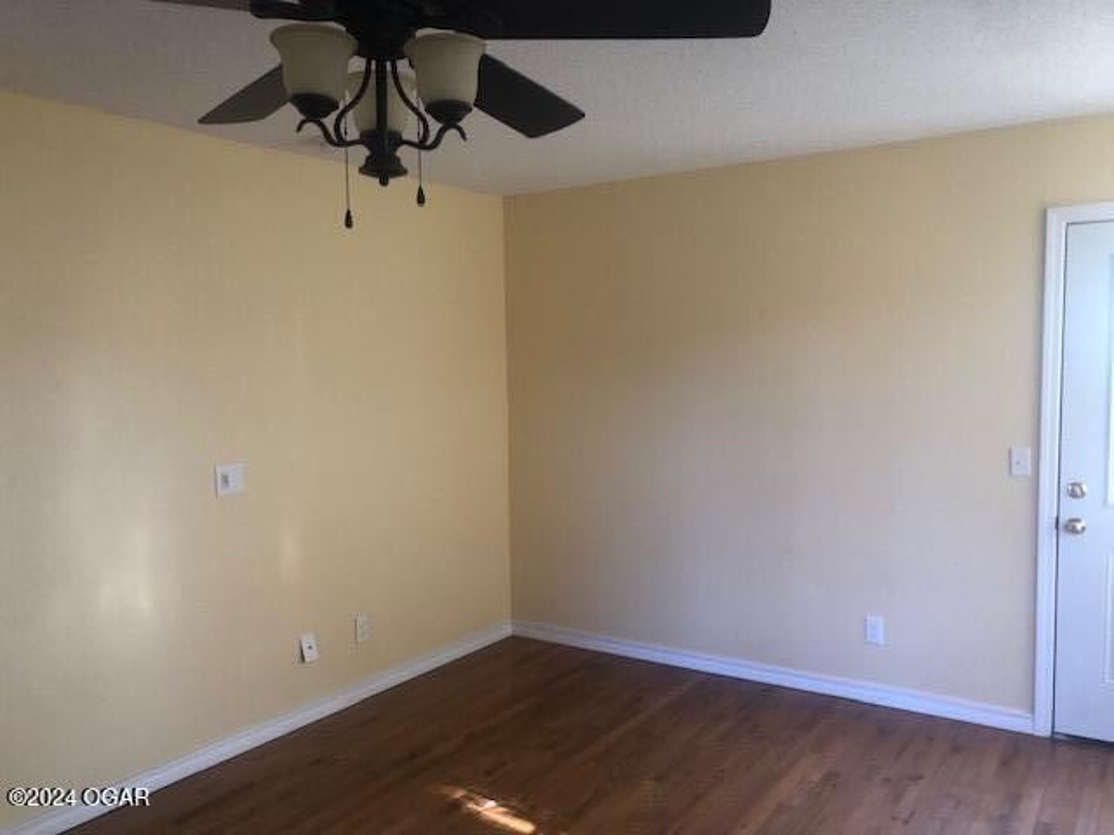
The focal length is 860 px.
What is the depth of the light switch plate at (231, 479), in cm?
331.8
